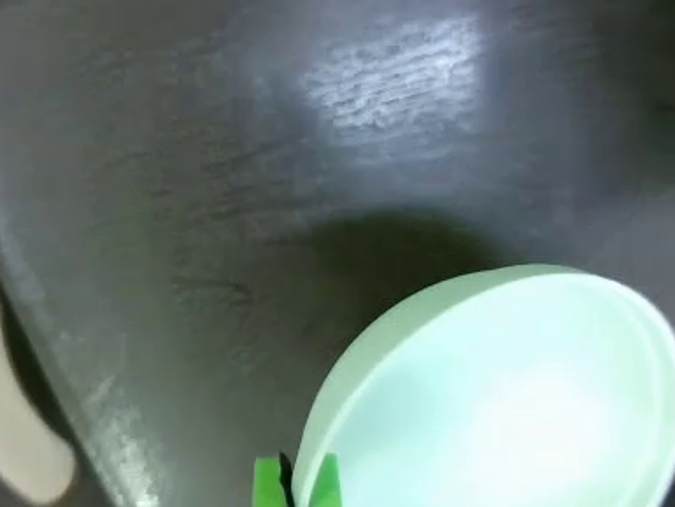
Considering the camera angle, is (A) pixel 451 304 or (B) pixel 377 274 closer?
(A) pixel 451 304

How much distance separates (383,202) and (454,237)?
0.027 metres

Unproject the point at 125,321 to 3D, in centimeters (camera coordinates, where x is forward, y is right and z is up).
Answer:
(18.8, -6.5, -2.1)

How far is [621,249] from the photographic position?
0.721 feet

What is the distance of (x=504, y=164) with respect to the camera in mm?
198

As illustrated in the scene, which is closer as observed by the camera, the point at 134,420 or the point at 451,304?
the point at 451,304

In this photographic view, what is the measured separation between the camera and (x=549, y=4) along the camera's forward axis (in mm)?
187

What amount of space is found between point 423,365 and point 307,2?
103mm

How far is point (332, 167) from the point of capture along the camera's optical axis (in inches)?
7.33

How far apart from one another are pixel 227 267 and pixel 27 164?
0.221 feet

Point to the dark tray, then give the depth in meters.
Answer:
(223, 134), 0.177 meters

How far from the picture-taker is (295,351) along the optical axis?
0.668 ft

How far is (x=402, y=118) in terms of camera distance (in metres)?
0.186

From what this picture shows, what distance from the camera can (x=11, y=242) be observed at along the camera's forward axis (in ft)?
0.562

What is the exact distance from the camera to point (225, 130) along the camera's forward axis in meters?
0.176

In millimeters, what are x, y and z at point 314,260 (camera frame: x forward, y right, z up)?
(195, -7, -2)

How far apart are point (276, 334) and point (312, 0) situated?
10.2 centimetres
